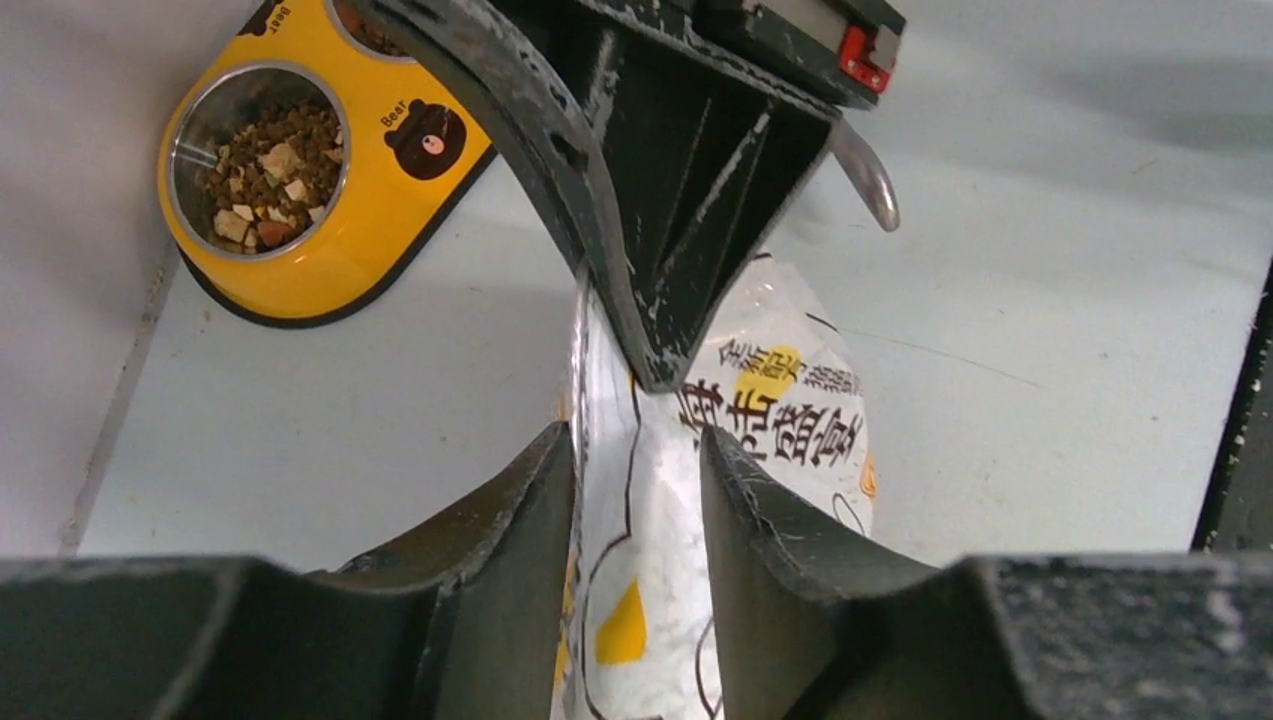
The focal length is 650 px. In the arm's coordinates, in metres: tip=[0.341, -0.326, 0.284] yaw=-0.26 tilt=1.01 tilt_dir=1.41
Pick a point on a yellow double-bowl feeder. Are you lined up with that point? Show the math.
Yellow double-bowl feeder: pixel (413, 153)
Spot straight below the gripper: (638, 438)
Error right in the image ≈ -0.186 m
Error up in the image ≈ 0.187 m
Image right, in the arm's axes = (cos(yaw), sin(yaw)) = (cos(-0.26), sin(-0.26)) = (0.966, -0.257)
Image up, in the arm's axes = (-sin(yaw), cos(yaw)) = (0.257, 0.966)
Move = error right · image right + error up · image up = -0.186 · (0.966, -0.257) + 0.187 · (0.257, 0.966) = (-0.132, 0.228) m
New position = tip + move = (0.341, -0.326) + (-0.132, 0.228) = (0.209, -0.098) m
Distance to move = √((-0.132)² + 0.228²) = 0.263 m
Lined up (within 0.02 m)? 0.263 ≥ 0.02, so no
